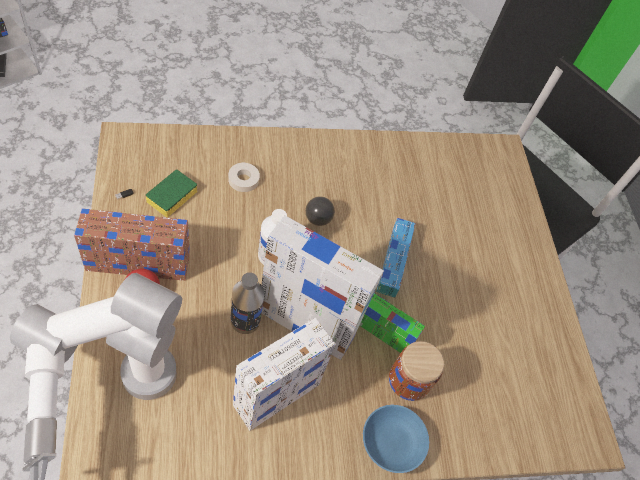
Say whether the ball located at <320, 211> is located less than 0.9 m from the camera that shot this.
No.
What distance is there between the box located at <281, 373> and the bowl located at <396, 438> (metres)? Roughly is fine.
0.3
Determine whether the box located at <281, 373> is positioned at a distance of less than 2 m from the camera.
Yes.
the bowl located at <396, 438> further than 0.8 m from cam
Yes.
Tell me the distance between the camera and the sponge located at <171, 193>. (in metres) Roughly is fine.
1.5
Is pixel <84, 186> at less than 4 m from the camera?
Yes.
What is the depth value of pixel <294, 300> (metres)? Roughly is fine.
1.2
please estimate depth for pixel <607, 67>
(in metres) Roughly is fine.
3.0
